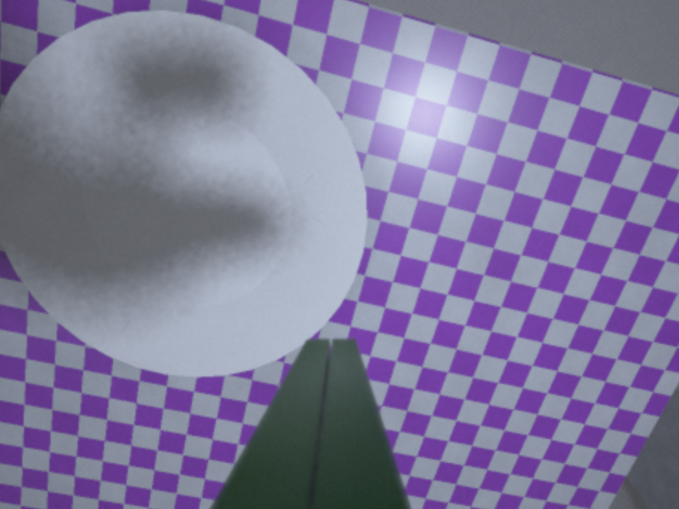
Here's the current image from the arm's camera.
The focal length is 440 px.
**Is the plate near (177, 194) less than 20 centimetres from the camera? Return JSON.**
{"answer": false}

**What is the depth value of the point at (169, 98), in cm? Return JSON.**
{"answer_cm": 28}

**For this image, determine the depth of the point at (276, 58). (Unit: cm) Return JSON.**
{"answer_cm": 26}

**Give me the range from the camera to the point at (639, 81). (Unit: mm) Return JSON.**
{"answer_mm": 1127}

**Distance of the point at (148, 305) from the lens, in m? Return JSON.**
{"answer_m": 0.32}

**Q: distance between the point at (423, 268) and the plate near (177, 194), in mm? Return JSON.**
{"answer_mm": 178}

